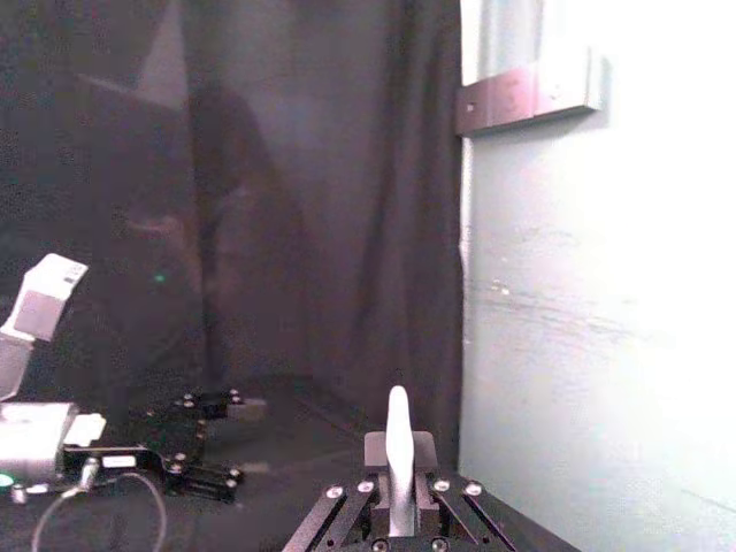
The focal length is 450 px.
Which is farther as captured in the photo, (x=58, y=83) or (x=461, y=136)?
(x=461, y=136)

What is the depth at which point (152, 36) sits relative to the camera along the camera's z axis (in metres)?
0.71

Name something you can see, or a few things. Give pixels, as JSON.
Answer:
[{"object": "spoon handle", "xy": [398, 442]}]

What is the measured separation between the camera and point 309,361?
2.972ft

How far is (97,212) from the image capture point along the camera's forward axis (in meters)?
0.71

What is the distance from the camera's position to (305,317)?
888 mm

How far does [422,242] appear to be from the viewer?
89.8 cm

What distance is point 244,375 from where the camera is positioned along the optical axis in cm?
86.8

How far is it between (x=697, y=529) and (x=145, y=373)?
2.848 ft

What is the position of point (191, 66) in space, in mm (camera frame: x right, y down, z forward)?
(-289, -347, 738)

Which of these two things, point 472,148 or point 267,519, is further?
point 472,148

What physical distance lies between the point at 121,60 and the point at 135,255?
1.005 ft

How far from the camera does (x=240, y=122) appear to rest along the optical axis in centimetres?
78.4

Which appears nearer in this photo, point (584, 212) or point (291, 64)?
point (584, 212)

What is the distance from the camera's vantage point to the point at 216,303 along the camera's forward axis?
82.4 centimetres

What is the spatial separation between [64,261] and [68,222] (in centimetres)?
48.8

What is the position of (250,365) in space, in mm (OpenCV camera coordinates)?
(-225, 169, 869)

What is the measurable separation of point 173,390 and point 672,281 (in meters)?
0.82
